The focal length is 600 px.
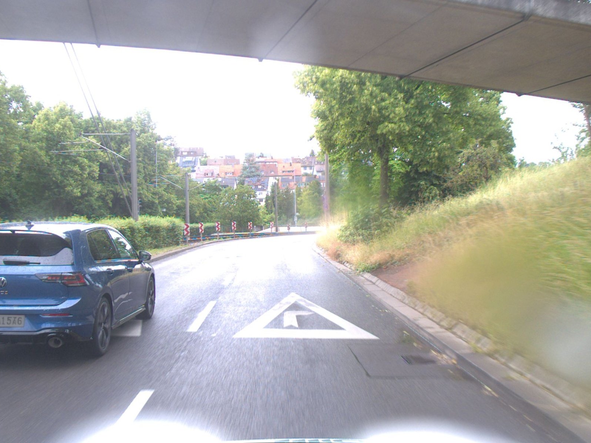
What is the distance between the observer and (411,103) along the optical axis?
65.3 ft

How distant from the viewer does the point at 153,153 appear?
240 ft

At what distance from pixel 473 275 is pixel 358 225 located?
12.5m

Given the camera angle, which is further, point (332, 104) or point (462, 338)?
point (332, 104)

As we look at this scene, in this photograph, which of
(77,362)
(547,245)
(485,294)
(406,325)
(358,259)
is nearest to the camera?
(77,362)

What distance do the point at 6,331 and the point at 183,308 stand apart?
17.5 ft

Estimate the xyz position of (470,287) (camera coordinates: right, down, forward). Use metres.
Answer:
(2.48, 0.90, 8.51)

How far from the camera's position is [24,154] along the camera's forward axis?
176ft

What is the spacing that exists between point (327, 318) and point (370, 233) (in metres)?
11.0

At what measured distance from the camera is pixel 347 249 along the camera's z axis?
20.0 m

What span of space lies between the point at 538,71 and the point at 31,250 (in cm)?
1265

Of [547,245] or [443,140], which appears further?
[443,140]

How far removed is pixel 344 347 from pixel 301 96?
1290cm

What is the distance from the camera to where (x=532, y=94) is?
16.3m

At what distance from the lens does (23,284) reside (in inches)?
214

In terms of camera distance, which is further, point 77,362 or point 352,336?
point 352,336

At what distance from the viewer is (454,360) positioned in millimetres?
6841

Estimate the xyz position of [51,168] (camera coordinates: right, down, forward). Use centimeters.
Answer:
(-2341, -483, 5711)

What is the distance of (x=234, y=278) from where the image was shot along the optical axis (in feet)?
54.3

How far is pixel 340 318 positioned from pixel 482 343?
11.2ft

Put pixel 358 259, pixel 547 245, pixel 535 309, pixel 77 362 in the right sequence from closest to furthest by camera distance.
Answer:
pixel 77 362 → pixel 535 309 → pixel 547 245 → pixel 358 259

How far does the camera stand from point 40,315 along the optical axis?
548 centimetres

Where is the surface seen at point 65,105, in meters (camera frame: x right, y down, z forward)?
(-25.22, -12.15, 65.27)
